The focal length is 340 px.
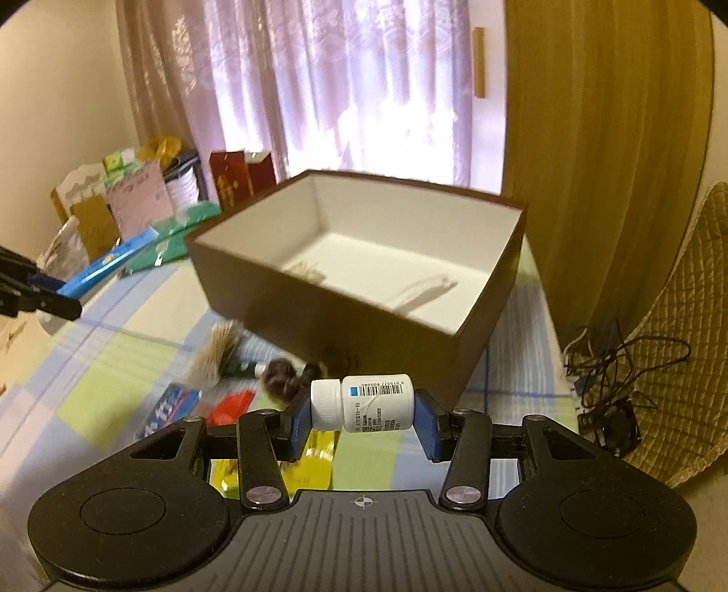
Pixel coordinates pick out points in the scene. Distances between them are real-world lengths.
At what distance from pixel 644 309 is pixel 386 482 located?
858mm

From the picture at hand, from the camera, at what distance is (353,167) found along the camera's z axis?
1.507m

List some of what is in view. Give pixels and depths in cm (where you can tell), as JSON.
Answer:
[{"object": "box", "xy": [478, 319]}, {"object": "small white bottle", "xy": [364, 403], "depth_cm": 12.3}, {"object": "flat blue-labelled case", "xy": [169, 412], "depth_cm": 27.8}]

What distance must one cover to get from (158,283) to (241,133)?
1222 millimetres

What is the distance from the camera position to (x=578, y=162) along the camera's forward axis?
0.520m

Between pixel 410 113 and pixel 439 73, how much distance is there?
22.6 cm

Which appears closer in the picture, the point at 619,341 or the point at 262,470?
the point at 262,470

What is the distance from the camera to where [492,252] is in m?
0.414

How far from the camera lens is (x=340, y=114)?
131.9cm

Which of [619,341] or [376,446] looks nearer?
[376,446]

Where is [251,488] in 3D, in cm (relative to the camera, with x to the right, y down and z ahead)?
(-2.2, 3.4, 5.8)

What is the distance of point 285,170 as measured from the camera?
1.491m

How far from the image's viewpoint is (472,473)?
6.3cm

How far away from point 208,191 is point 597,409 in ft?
6.326

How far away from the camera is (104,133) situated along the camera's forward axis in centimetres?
127.5

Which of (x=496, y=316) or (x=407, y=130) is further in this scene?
(x=407, y=130)

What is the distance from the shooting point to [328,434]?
0.919ft

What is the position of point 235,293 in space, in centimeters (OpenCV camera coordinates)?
(-14.2, -2.3, 35.4)
